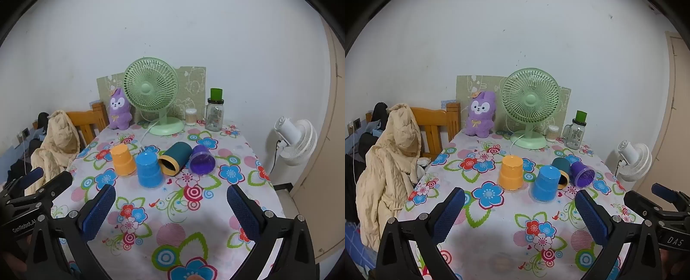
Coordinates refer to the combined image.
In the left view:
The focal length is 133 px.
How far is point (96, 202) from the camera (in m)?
0.078
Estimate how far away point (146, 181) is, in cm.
30.8
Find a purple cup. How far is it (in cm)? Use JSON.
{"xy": [202, 159], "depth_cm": 36.8}
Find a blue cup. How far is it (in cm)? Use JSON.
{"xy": [149, 170], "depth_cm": 29.8}
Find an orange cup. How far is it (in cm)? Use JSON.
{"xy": [123, 160], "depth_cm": 34.2}
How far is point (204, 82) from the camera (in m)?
0.586
